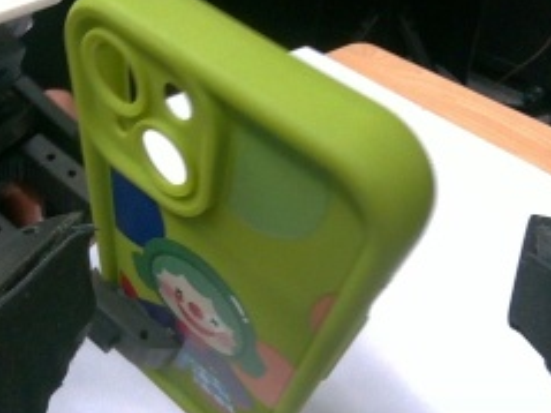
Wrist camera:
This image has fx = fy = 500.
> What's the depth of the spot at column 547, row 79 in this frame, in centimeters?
156.7 cm.
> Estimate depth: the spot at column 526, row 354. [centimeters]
31.4 cm.
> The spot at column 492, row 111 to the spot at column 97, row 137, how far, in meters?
0.528 m.
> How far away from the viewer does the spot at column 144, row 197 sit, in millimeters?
113 mm.
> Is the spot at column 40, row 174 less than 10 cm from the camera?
No.
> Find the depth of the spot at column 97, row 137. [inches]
4.2 in.
